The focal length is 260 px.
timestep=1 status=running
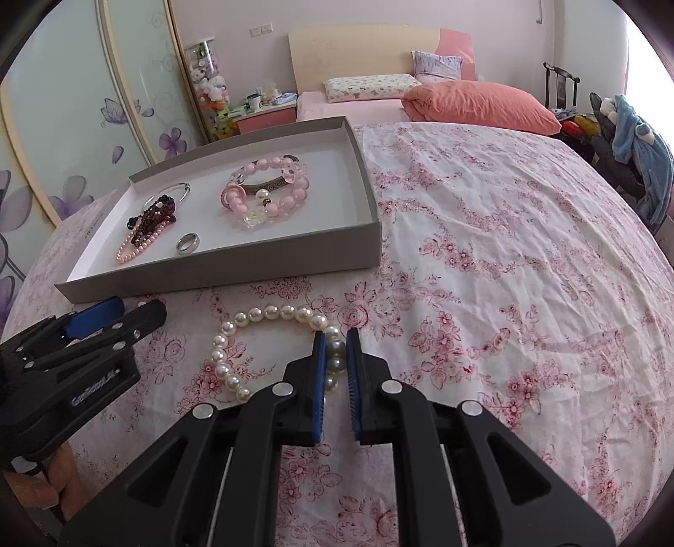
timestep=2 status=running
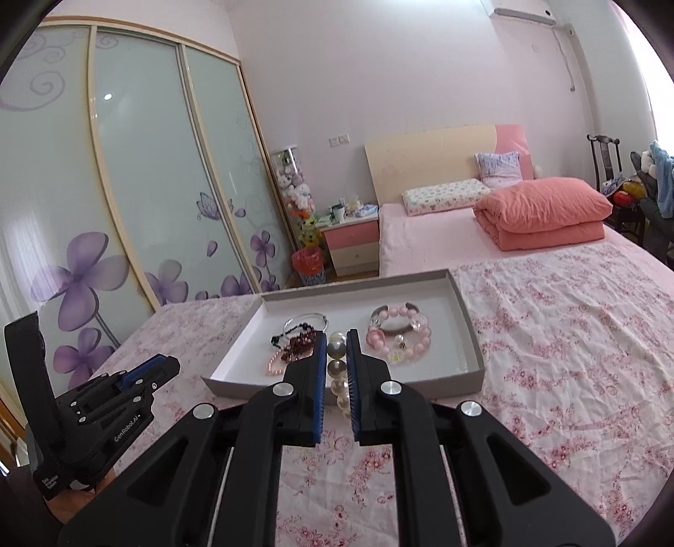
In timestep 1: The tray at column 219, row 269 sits 14.6 centimetres from the camera.
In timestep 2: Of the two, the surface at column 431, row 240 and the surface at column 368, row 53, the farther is the surface at column 368, row 53.
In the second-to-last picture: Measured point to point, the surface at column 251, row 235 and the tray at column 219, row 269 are 5.0 centimetres apart.
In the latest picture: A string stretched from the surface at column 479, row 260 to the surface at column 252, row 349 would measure 100.5 centimetres.
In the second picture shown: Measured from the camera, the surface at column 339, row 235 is 206.2 centimetres away.
